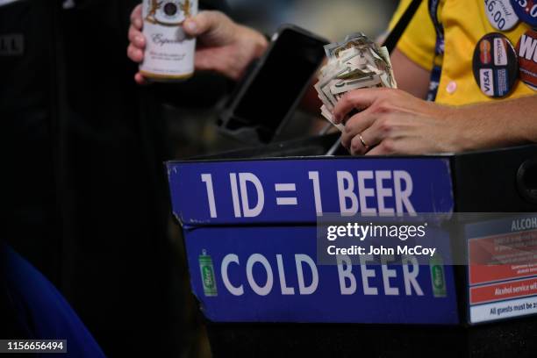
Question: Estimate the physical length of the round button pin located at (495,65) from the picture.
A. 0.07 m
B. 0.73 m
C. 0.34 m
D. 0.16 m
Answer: A. 0.07 m

